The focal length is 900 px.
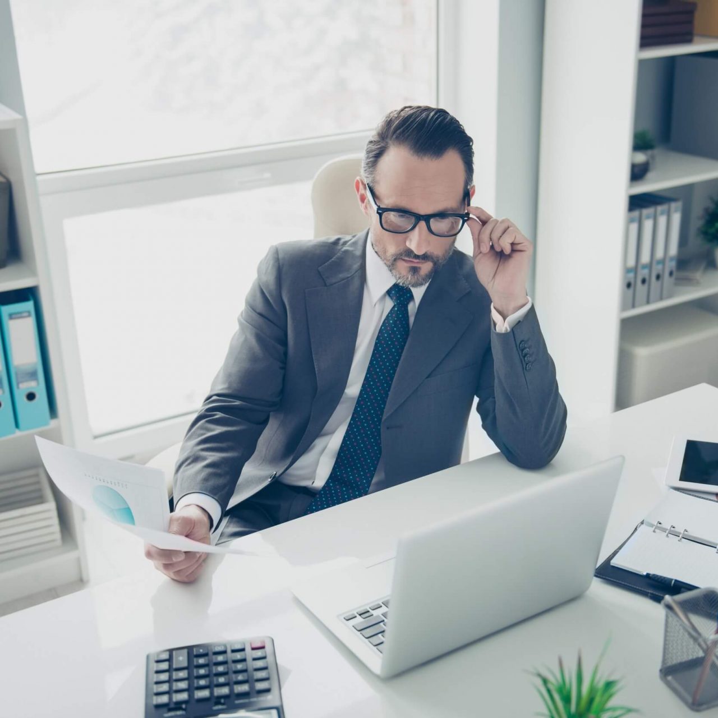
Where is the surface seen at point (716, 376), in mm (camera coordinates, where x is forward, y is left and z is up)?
(3145, -1248, -62)

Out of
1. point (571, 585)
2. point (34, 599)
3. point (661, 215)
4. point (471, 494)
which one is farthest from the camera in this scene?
point (661, 215)

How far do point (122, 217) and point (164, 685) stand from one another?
2.00 metres

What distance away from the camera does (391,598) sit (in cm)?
99

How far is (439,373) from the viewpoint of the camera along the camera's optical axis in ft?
5.45

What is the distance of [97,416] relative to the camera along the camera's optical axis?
3020mm

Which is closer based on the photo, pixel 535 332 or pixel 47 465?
pixel 47 465

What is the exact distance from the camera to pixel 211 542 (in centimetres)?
143

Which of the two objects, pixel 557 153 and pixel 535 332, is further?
pixel 557 153

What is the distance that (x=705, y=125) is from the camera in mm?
3080

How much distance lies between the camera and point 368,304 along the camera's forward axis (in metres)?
1.73

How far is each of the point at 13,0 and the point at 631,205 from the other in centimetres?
195

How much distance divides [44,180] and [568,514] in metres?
2.01

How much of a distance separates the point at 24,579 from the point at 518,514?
1.80 meters

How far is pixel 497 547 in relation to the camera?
104 centimetres

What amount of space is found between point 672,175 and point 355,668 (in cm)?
230

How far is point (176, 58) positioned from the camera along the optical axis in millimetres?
2688

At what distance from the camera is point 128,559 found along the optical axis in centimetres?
261

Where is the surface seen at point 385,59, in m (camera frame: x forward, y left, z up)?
(3.06, -0.09, 1.02)

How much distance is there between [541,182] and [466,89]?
0.40 meters

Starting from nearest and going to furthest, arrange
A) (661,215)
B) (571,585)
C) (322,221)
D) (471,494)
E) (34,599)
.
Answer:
1. (571,585)
2. (471,494)
3. (322,221)
4. (34,599)
5. (661,215)

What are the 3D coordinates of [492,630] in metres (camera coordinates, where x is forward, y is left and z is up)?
(1.13, -0.17, -0.34)

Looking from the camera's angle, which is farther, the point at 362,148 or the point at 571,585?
the point at 362,148
